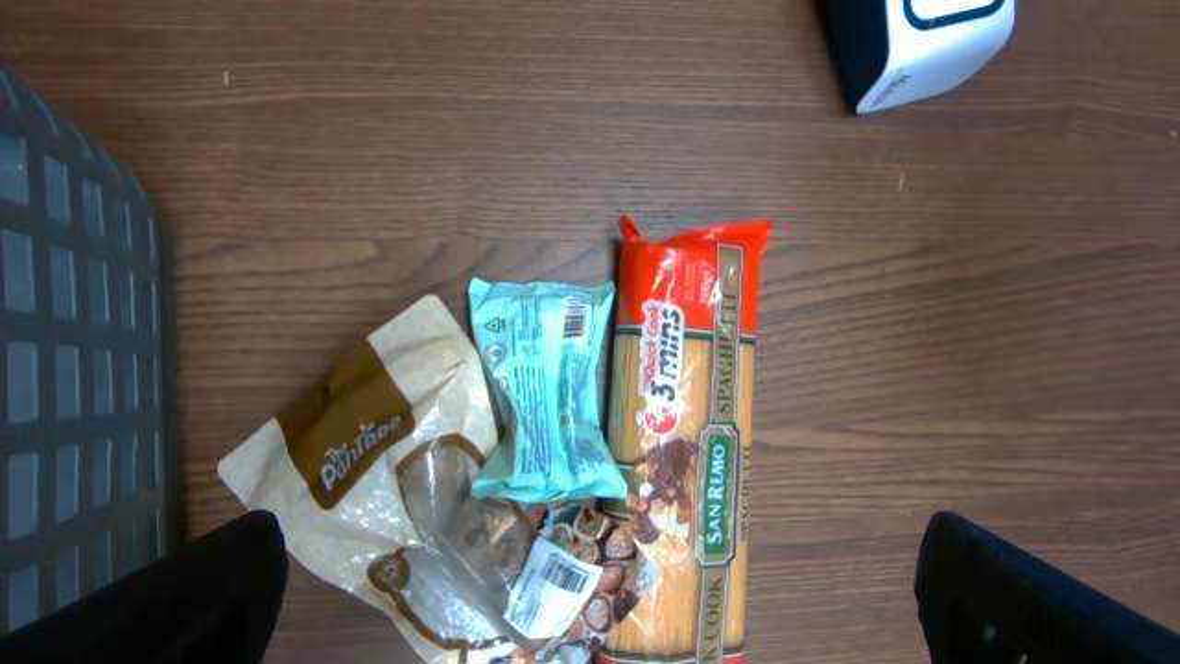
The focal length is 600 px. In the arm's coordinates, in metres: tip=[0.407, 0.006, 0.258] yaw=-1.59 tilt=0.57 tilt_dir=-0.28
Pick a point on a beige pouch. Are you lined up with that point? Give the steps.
Beige pouch: pixel (351, 452)
Spot straight below the gripper: (522, 437)
Offset right in the image: about -0.088 m
Offset up in the image: about -0.009 m
Image right, in the arm's axes = (cos(yaw), sin(yaw)) = (cos(-1.59), sin(-1.59)) = (-0.019, -1.000)
Image up, in the arm's axes = (-sin(yaw), cos(yaw)) = (1.000, -0.019)
Move = offset right * image right + offset up * image up = -0.088 * (-0.019, -1.000) + (-0.009) * (1.000, -0.019) = (-0.007, 0.088) m
Target = tip + move = (0.407, 0.006) + (-0.007, 0.088) = (0.400, 0.094) m
Distance to move = sqrt((-0.007)^2 + 0.088^2) = 0.088 m
Lined up (within 0.02 m)? 0.088 >= 0.02, so no
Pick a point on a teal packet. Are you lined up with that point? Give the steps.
Teal packet: pixel (537, 386)
Spot straight below the gripper: (522, 437)
Offset right in the image: about 0.008 m
Offset up in the image: about 0.027 m
Image right, in the arm's axes = (cos(yaw), sin(yaw)) = (cos(-1.59), sin(-1.59)) = (-0.019, -1.000)
Image up, in the arm's axes = (-sin(yaw), cos(yaw)) = (1.000, -0.019)
Move = offset right * image right + offset up * image up = 0.008 * (-0.019, -1.000) + 0.027 * (1.000, -0.019) = (0.027, -0.009) m
Target = tip + move = (0.407, 0.006) + (0.027, -0.009) = (0.434, -0.003) m
Distance to move = sqrt(0.027^2 + (-0.009)^2) = 0.028 m
Lined up (within 0.02 m)? 0.028 >= 0.02, so no
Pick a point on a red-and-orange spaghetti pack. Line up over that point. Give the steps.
Red-and-orange spaghetti pack: pixel (692, 443)
Spot straight below the gripper: (522, 437)
Offset right in the image: about 0.094 m
Offset up in the image: about -0.004 m
Image right, in the arm's axes = (cos(yaw), sin(yaw)) = (cos(-1.59), sin(-1.59)) = (-0.019, -1.000)
Image up, in the arm's axes = (-sin(yaw), cos(yaw)) = (1.000, -0.019)
Move = offset right * image right + offset up * image up = 0.094 * (-0.019, -1.000) + (-0.004) * (1.000, -0.019) = (-0.006, -0.094) m
Target = tip + move = (0.407, 0.006) + (-0.006, -0.094) = (0.401, -0.088) m
Distance to move = sqrt((-0.006)^2 + (-0.094)^2) = 0.094 m
Already lined up (within 0.02 m)? 0.094 >= 0.02, so no
